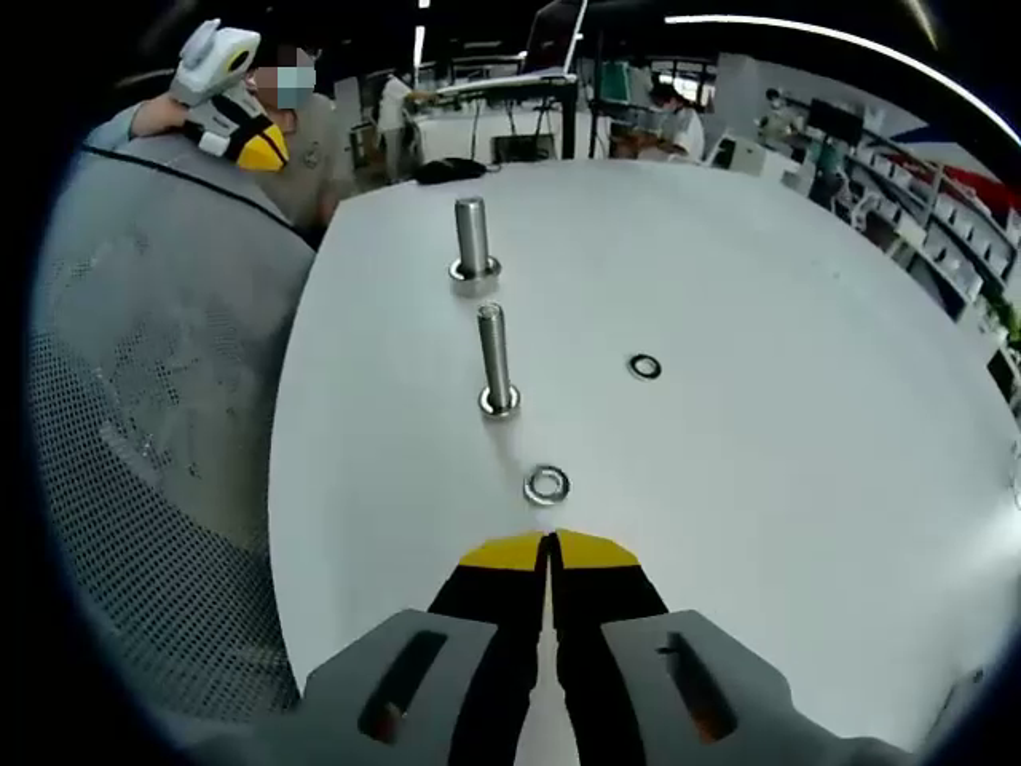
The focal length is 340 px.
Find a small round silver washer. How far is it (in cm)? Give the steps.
Position in the image: (536, 493)
Opposite edges: (524, 485), (570, 485)
Size in the image = 570 - 524 = 46 px
Physical size ≈ 2.0 cm
Depth = focal length * physical size / size in the image = 340 * 2.0 / 46 = 14.8 cm
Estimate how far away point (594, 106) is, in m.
1.39
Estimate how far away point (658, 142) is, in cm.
178.4
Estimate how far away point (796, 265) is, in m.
0.30
